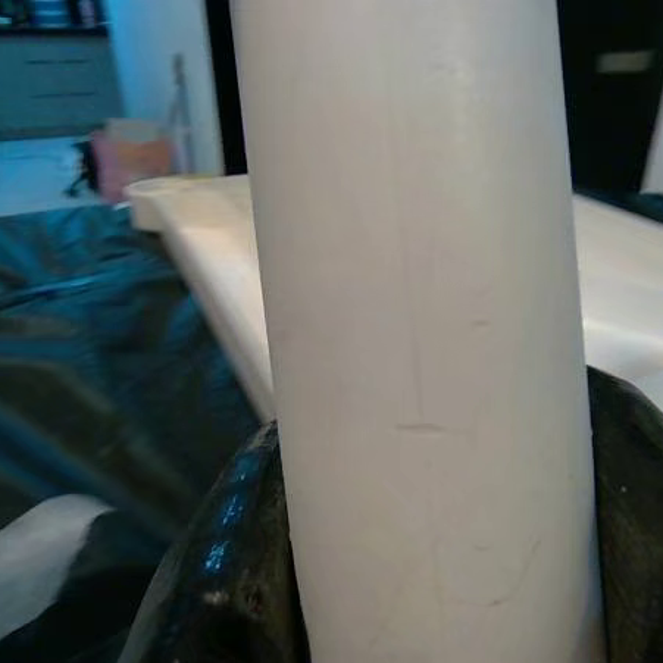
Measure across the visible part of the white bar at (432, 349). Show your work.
Physical size ≈ 3.6 cm
Endpoints: (273, 363), (580, 338)
Size in pixels = sqrt((580 - 273)^2 + (363 - 338)^2) = 308 px
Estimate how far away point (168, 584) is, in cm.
6.0
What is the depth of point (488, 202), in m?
0.061
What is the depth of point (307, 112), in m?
0.061
